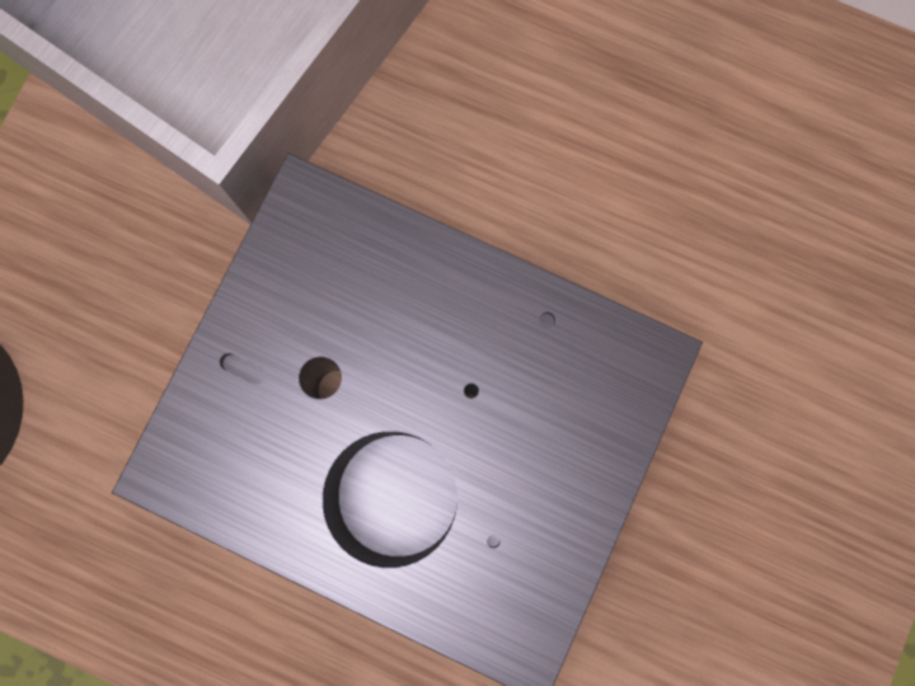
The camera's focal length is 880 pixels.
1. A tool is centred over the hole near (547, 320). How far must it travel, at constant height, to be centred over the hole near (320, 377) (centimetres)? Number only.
7.7
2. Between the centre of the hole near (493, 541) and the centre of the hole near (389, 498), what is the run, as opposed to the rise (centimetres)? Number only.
3.6
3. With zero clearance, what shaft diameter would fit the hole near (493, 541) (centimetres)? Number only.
0.4
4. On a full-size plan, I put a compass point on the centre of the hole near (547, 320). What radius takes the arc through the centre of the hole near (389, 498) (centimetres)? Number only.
7.8
